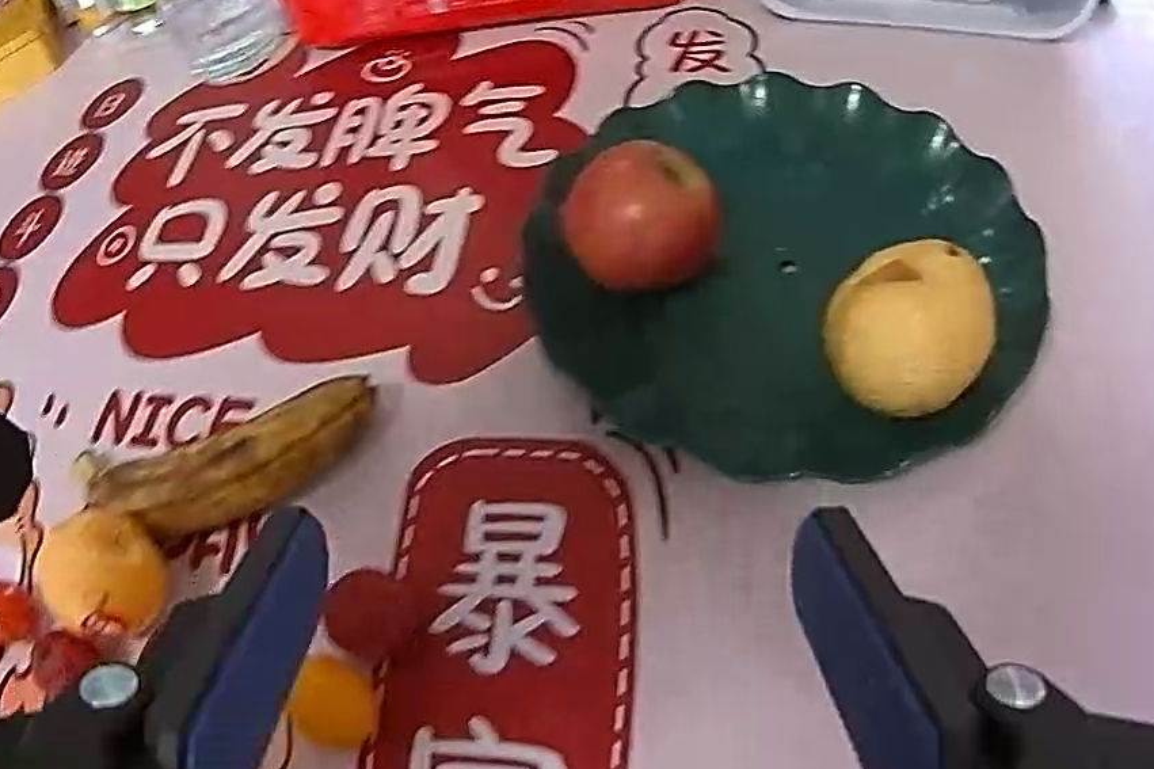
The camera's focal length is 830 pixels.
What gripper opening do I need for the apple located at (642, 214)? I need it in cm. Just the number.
6.7
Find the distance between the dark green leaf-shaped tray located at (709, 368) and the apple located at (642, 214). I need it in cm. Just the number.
6.9
